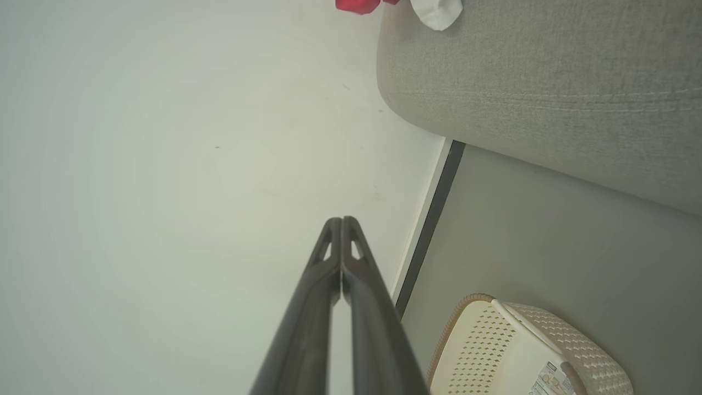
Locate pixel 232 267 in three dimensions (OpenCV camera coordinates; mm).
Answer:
(-286, 168, 641)

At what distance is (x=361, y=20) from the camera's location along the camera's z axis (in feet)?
1.821

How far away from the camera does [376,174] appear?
0.661 metres

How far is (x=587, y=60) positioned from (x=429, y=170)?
1.791 feet

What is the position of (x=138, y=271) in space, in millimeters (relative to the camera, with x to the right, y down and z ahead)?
(-482, 168, 593)

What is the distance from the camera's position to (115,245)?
566 mm

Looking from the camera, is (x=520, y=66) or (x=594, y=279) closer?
(x=520, y=66)

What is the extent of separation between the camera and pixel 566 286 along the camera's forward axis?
412 mm

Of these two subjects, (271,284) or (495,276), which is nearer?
(495,276)

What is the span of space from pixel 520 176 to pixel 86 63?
821 millimetres

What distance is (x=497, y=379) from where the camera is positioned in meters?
0.480

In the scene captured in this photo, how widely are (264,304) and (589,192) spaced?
723mm

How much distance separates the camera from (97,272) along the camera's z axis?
0.572m

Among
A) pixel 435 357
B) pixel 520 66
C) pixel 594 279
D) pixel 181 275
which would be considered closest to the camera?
pixel 520 66

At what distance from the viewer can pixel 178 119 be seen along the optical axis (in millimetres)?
529

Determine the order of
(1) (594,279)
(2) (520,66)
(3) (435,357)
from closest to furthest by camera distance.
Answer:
1. (2) (520,66)
2. (1) (594,279)
3. (3) (435,357)

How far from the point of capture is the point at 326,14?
53.8 cm

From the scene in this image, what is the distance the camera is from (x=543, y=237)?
0.465 meters

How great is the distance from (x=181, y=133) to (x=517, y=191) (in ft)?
2.196

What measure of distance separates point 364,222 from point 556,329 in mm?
433

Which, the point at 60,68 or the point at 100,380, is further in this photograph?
the point at 100,380

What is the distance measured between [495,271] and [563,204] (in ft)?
0.590

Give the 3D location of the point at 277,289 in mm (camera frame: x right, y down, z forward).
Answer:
(-191, 239, 688)
